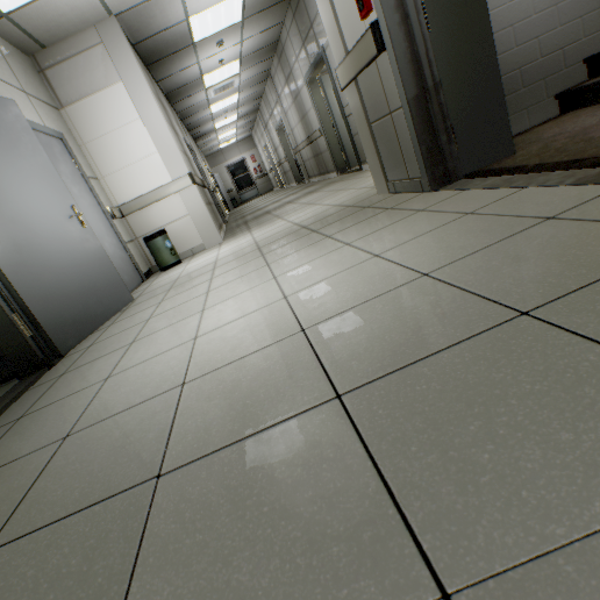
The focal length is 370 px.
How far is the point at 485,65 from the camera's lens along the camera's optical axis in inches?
103

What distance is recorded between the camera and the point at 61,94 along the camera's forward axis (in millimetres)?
5244

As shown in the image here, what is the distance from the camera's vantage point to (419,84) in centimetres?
260

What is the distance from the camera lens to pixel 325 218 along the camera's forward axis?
3.81 m

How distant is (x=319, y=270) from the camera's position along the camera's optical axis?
209 centimetres

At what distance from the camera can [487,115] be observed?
270 cm

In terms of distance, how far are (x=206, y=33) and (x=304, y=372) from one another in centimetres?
789

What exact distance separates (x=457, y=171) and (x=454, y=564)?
278 centimetres

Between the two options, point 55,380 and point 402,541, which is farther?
point 55,380

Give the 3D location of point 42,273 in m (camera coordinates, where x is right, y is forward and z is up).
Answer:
(-1.98, 2.75, 0.19)

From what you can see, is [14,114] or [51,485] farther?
[14,114]

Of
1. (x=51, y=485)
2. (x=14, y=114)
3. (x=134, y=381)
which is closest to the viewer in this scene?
(x=51, y=485)

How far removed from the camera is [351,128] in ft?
23.4

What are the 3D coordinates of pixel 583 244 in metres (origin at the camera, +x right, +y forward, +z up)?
(0.83, 1.17, 0.16)

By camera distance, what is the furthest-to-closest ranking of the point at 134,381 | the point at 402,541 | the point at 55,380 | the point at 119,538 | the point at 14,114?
the point at 14,114 > the point at 55,380 > the point at 134,381 > the point at 119,538 > the point at 402,541

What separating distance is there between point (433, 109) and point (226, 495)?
2.72m

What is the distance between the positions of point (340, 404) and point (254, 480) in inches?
10.6

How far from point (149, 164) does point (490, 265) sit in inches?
221

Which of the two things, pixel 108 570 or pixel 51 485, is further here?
pixel 51 485

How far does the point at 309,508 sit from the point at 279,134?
49.3ft

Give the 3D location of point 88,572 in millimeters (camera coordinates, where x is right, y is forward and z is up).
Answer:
(-426, 691, -550)

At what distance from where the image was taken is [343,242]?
248 centimetres

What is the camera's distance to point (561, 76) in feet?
11.8
